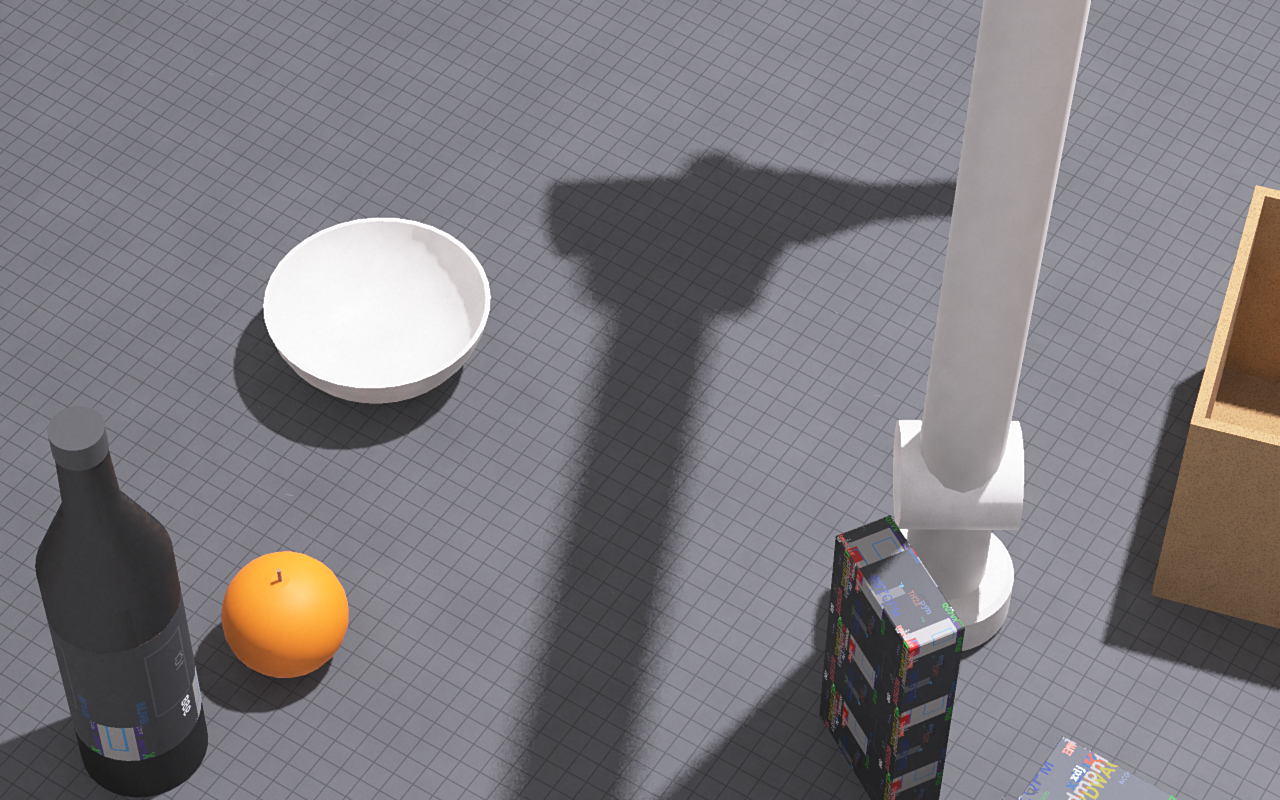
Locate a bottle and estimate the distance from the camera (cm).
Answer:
[117,622], 167.9 cm

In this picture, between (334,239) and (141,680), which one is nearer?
(141,680)

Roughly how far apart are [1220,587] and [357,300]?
0.60m

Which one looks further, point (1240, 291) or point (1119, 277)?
point (1119, 277)

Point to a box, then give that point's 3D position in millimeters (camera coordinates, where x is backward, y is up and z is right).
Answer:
(889, 664), at (-1703, -147, 138)

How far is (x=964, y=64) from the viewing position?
2209 mm

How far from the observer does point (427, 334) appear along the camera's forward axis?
6.687 ft

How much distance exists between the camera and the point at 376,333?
2039mm

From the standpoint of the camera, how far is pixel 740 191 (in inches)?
83.80

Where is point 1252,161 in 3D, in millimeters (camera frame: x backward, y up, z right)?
(-2149, 167, 429)

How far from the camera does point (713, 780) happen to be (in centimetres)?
182.4

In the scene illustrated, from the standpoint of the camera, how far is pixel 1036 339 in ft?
6.71

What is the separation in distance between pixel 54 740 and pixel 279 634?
15.3 cm

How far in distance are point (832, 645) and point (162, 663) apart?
15.16 inches

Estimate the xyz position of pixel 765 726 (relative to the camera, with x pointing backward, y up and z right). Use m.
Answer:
(-1.849, -0.197, 0.076)

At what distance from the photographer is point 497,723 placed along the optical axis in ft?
6.07

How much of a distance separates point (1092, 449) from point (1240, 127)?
0.32 meters

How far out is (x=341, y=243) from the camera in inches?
80.34

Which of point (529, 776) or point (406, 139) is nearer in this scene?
point (529, 776)
